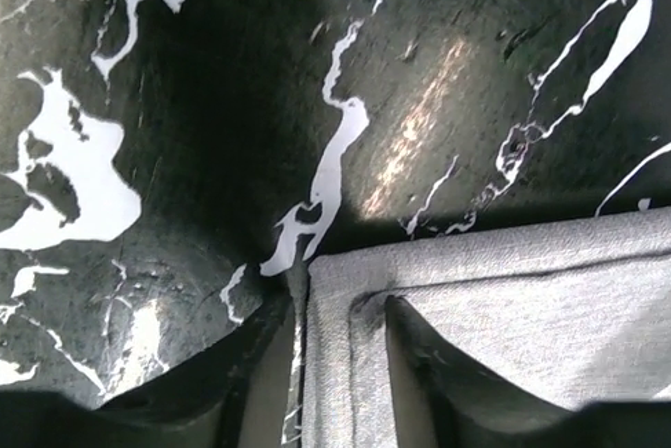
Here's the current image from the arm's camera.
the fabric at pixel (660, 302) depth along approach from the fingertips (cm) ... 2.7
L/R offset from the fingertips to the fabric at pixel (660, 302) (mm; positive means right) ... +117
